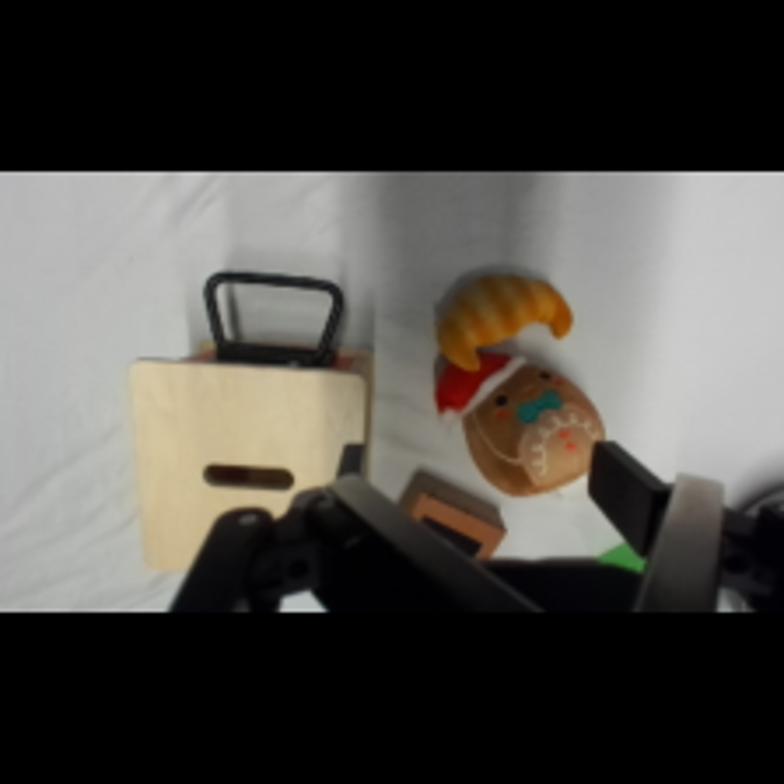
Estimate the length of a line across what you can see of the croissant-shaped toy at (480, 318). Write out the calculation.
Real span ≈ 11.1 cm
Edges: (434, 335), (559, 290)
Apparent span = √((559 − 434)² + (335 − 290)²) = 133 px
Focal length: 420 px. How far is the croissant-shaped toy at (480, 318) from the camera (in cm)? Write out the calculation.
Distance from the camera = focal length × real span ÷ apparent span = 420 × 11.1 ÷ 133 = 35.1 cm
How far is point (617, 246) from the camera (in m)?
0.356
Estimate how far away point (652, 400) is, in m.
0.390
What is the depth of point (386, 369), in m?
0.382
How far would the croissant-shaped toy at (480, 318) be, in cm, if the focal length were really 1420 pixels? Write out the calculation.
Distance from the camera = focal length × real span ÷ apparent span = 1420 × 11.1 ÷ 133 = 118.5 cm
